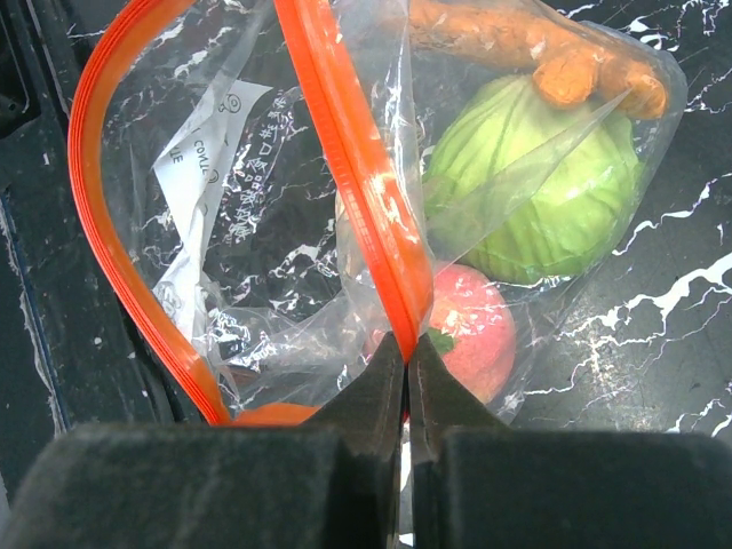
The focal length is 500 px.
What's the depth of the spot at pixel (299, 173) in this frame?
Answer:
32.4 cm
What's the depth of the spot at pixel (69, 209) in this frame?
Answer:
38.0 cm
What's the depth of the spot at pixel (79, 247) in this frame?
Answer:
37.1 cm
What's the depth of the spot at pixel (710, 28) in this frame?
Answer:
26.0 cm
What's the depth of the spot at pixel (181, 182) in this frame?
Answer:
35.0 cm
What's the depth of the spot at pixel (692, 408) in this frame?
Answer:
23.3 cm
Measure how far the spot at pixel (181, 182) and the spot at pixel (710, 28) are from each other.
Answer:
33.9 cm
